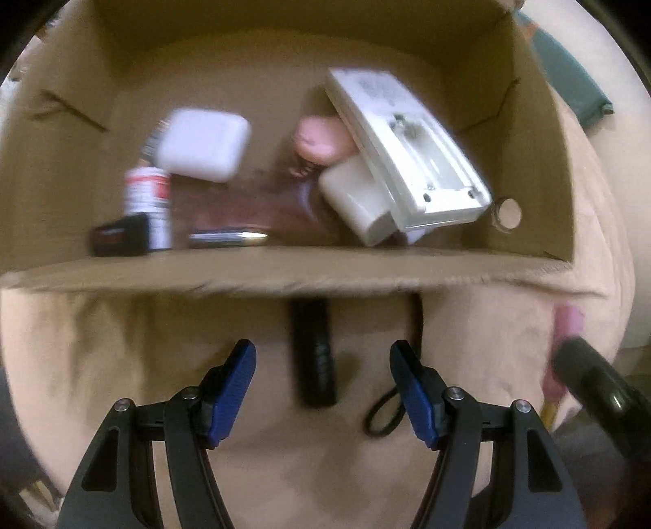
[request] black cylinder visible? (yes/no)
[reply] yes
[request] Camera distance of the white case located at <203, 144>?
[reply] 0.108 meters
